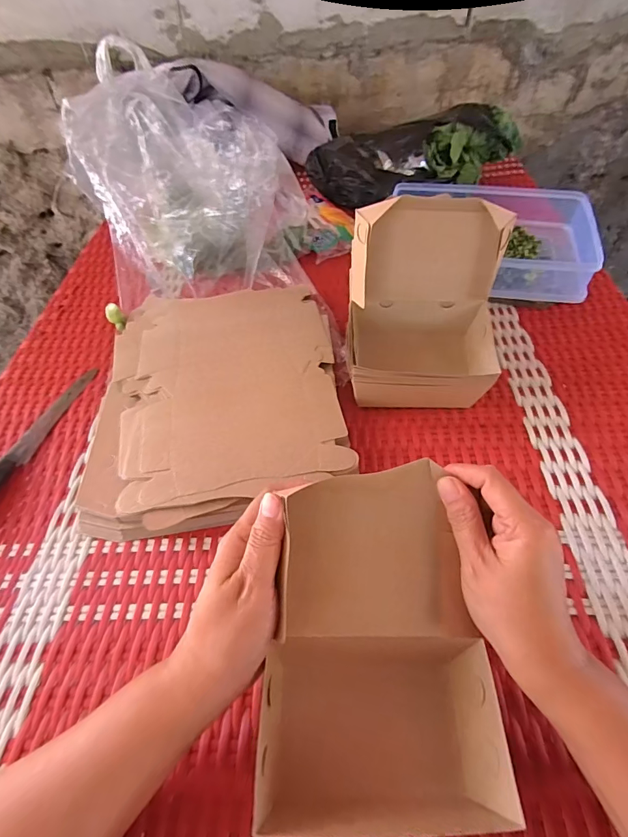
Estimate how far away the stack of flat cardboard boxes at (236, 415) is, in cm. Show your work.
Endpoints: (86, 461), (359, 461)
Physical size: about 30.8 cm
Size in the image = 359 - 86 = 273 px
Focal length: about 420 px
Distance from the camera = focal length * physical size / size in the image = 420 * 30.8 / 273 = 47.4 cm
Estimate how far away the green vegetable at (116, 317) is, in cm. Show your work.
Endpoints: (106, 305), (125, 327)
Physical size: about 3.9 cm
Size in the image = sqrt((125 - 106)^2 + (327 - 305)^2) = 29 px
Distance from the camera = focal length * physical size / size in the image = 420 * 3.9 / 29 = 56.5 cm
